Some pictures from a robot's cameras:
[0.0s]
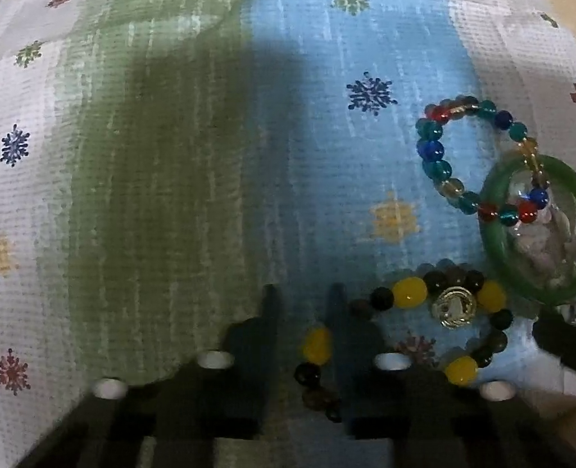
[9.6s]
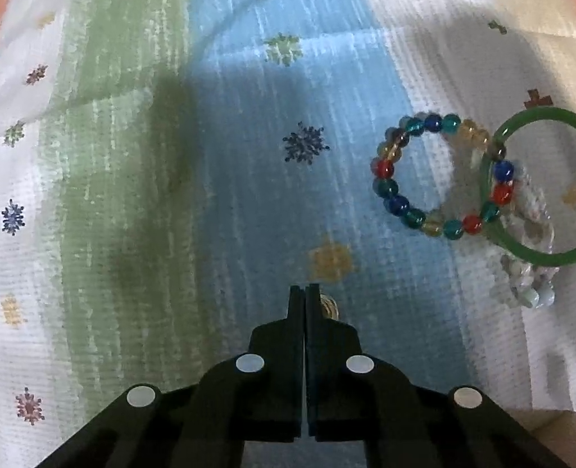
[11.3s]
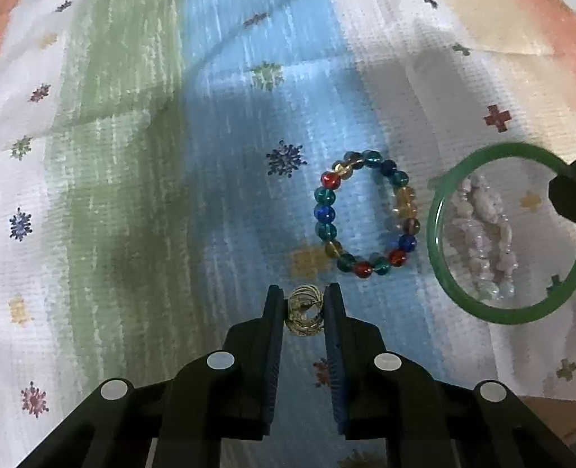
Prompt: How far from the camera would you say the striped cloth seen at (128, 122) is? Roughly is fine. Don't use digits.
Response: twenty centimetres

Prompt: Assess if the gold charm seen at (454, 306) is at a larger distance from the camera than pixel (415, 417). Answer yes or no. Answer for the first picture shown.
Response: yes

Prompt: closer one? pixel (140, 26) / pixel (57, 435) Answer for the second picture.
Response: pixel (57, 435)

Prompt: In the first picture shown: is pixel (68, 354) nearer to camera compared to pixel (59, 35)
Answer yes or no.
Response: yes

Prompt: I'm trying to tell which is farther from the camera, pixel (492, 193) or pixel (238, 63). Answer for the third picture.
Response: pixel (238, 63)

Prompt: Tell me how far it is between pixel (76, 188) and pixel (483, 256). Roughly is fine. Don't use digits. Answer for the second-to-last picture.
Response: twenty-two centimetres

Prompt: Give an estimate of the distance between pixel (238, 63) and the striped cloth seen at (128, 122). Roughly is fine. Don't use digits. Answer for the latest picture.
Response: eight centimetres

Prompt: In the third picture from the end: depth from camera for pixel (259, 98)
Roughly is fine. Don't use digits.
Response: fourteen centimetres

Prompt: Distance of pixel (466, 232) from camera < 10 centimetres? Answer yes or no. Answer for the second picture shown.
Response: no

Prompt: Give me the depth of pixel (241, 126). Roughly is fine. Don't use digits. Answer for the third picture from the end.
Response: fourteen centimetres

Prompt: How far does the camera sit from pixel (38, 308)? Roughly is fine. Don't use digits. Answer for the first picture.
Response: twelve centimetres

